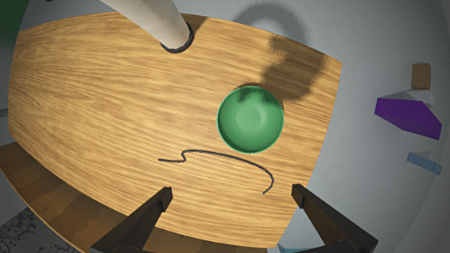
Q: Which is nearer the gripper: the bowl at (250,119), or the point at (195,195)?
A: the bowl at (250,119)
Q: How far away from the viewer does the point at (261,64) sit? Report lengths in cm.
A: 40.2 cm
Q: What forward advance puts the fingertips level with the point at (226,171)? Report lengths in cm.
A: 30.8 cm
Q: Which way is the point at (261,64), left or right of the gripper jaws?
A: right
Q: Measure the sideways offset of the point at (226,171) from the jaws. Report lengths in cm.
A: left: 1.2 cm
Q: Tool frame: the point at (261,64)'s up/down offset from the tool axis? Report lengths in cm.
A: up: 17.4 cm
